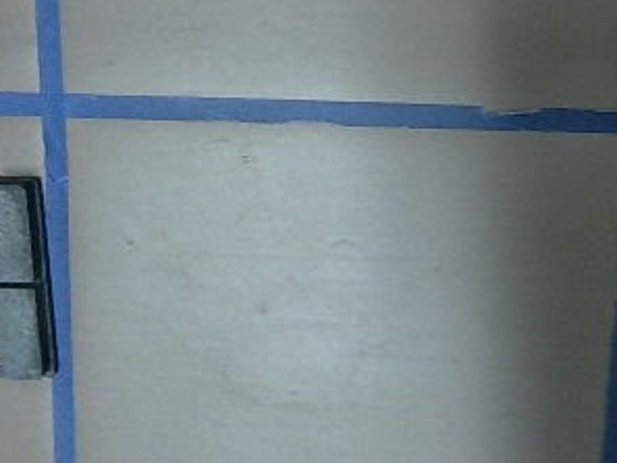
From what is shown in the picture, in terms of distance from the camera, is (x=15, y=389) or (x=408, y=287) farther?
(x=15, y=389)

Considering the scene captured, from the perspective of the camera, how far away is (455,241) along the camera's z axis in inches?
15.65

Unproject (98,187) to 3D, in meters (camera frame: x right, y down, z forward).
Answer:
(-0.088, -0.019, 0.413)

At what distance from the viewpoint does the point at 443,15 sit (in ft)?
1.22

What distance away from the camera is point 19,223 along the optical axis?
0.41 meters

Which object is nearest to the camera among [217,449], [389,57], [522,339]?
[389,57]

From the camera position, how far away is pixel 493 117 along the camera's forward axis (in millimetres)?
380

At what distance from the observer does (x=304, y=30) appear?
0.38m

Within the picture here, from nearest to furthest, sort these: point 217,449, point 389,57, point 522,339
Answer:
point 389,57 < point 522,339 < point 217,449

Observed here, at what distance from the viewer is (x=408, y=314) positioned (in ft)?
1.34

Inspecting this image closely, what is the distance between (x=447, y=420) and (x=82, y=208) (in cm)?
18.0

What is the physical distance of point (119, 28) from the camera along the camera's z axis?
0.39m

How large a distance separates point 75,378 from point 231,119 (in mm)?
138

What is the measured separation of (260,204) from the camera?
405mm

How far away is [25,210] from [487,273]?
0.19 metres

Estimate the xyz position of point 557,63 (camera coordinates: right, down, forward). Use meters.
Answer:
(0.098, -0.066, 0.370)

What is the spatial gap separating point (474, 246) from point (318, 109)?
8.6 cm

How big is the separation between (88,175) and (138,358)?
0.273 feet

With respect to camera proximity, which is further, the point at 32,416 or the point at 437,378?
the point at 32,416

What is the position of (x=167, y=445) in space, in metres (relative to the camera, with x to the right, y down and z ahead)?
(-0.062, 0.094, 0.444)

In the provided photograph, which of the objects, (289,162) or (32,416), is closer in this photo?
(289,162)

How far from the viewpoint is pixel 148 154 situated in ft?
1.33

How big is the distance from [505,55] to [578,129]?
4.2 centimetres
